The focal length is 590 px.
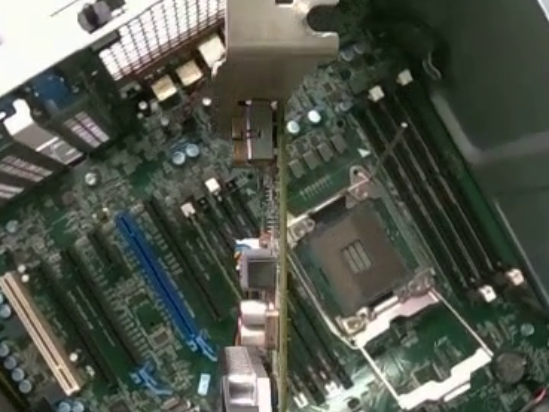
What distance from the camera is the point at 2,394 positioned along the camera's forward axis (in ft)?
1.137

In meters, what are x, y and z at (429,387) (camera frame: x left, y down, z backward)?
(-0.090, 0.106, -0.341)

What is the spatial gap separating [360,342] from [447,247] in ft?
0.281

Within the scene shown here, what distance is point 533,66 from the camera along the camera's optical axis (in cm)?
28.0

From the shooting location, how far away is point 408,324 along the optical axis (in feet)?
1.272

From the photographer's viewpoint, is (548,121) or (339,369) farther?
(339,369)

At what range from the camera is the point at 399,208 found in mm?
392

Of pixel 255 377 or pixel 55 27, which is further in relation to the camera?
pixel 55 27

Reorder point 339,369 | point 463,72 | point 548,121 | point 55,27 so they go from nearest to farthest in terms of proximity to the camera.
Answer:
point 55,27
point 548,121
point 463,72
point 339,369

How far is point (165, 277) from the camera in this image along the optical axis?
1.214ft

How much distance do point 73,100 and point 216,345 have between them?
0.183 m

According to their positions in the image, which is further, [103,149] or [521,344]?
[521,344]

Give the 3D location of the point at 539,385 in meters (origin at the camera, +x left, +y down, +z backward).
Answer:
(-0.175, 0.120, -0.394)

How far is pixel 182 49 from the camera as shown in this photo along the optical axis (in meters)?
0.351

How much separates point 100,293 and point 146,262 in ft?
0.123

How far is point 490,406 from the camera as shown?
1.290 feet

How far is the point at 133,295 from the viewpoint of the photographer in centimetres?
36.9

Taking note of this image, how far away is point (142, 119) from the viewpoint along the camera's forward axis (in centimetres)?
37.5

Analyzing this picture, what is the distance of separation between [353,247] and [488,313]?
10.0 cm

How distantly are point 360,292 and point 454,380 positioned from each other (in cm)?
7.9

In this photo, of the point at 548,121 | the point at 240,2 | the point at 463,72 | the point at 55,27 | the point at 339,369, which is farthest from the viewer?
the point at 339,369

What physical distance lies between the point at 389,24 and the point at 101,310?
0.845ft

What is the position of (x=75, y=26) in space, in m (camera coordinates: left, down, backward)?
(0.077, -0.069, -0.225)
